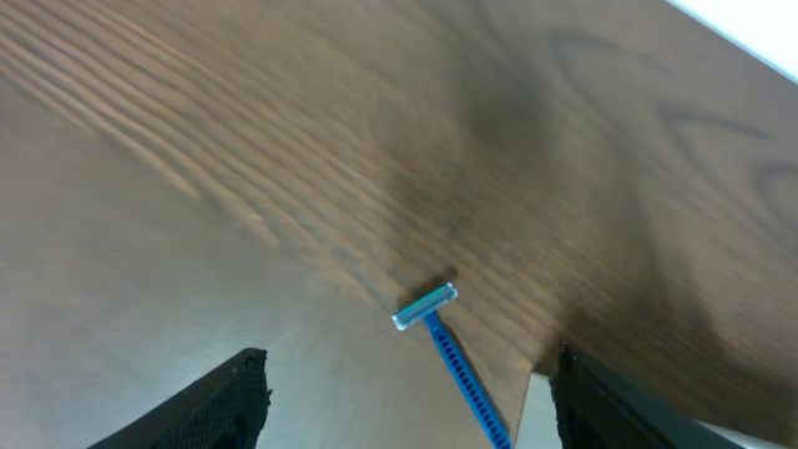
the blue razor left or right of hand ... Right.
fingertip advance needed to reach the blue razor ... 135 mm.
